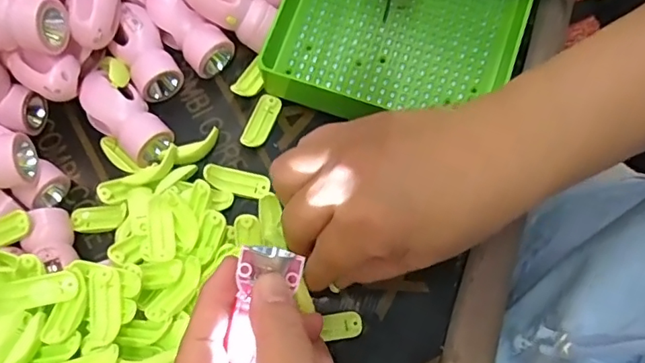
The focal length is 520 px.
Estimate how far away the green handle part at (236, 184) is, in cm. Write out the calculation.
Endpoints: (202, 174), (270, 190)
Real size ~ 4.4 cm
Size in pixels = sqrt((270 - 202)**2 + (190 - 174)**2) = 70 px
Depth = focal length * real size / size in pixels = 520 * 4.4 / 70 = 32.7 cm
